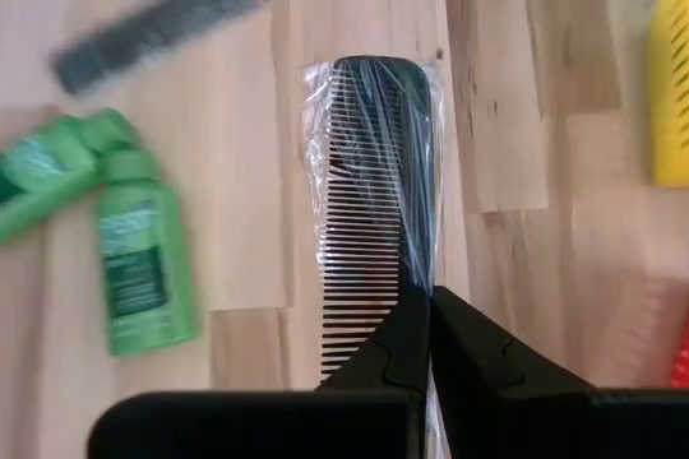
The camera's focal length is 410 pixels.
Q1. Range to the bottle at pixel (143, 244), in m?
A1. The camera is 0.193 metres from the bottle at pixel (143, 244).

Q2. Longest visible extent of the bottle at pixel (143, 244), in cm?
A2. Roughly 10.0 centimetres at its longest.

